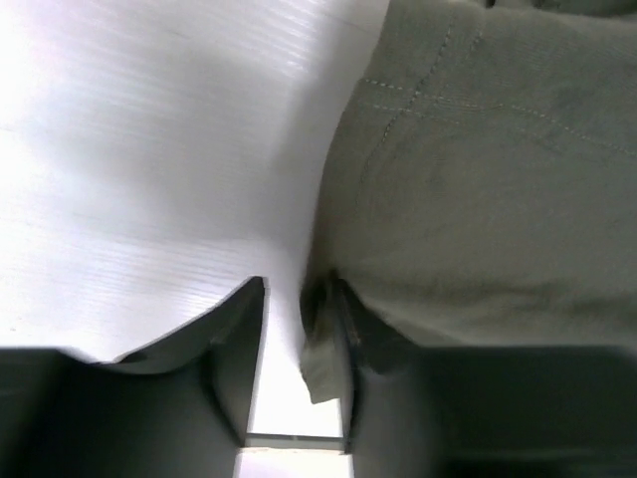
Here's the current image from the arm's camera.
The camera sees the spot at pixel (x=475, y=193) at a depth of 6.2 inches.
Ranking the spot at pixel (x=482, y=145) and the spot at pixel (x=406, y=447) by depth, the farther comes out as the spot at pixel (x=482, y=145).
The depth of the spot at pixel (x=410, y=153) is 5.7 inches.
From the viewpoint, the spot at pixel (x=490, y=135) is farther than the spot at pixel (x=149, y=419) by approximately 3.1 inches.
The camera sees the spot at pixel (x=618, y=26) at a depth of 4.7 inches.
